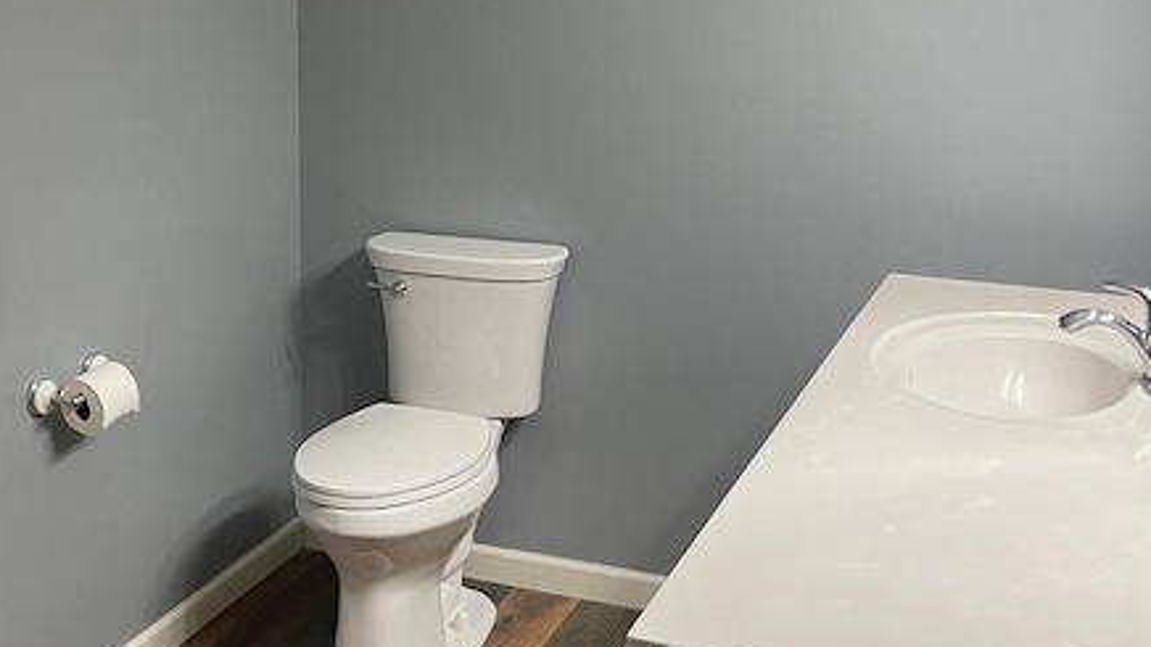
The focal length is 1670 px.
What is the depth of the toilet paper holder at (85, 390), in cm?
284.6
